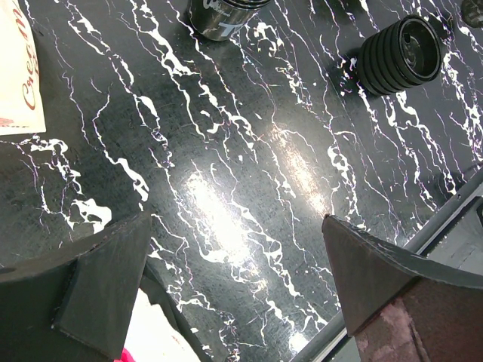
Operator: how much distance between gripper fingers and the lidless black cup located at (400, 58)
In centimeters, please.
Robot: 34.3
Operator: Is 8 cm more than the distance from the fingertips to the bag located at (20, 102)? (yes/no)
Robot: No.
